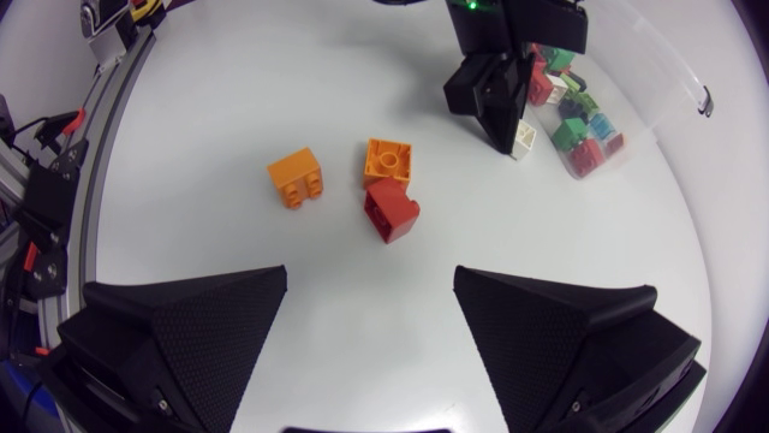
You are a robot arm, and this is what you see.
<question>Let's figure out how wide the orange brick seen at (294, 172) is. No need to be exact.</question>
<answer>3cm</answer>
